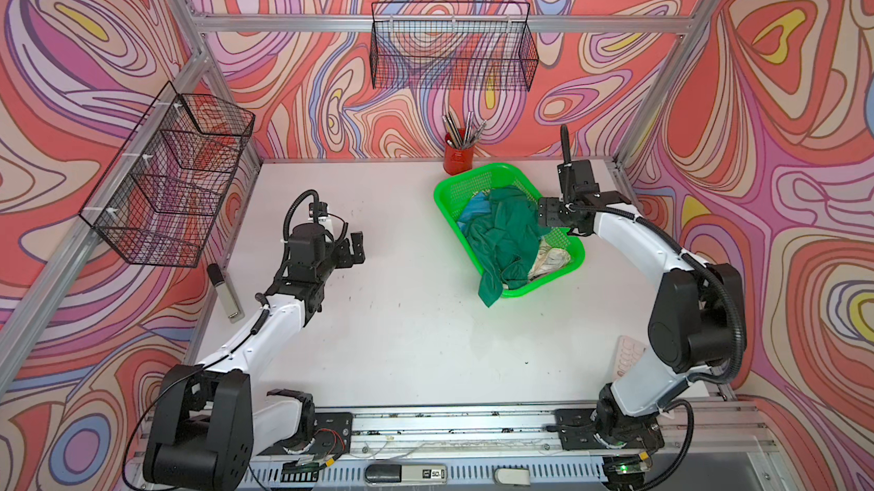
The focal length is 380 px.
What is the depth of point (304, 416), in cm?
65.6
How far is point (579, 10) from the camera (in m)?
0.94
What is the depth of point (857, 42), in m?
0.59
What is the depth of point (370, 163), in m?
1.28
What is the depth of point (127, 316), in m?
0.72
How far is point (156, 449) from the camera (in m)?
0.41
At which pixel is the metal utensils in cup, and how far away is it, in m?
(461, 139), 1.181 m
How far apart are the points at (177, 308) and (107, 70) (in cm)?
51.5
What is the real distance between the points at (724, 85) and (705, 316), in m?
0.62
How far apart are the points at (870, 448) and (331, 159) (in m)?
1.31
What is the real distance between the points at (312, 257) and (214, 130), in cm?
57.6
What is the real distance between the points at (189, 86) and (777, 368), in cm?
134.5
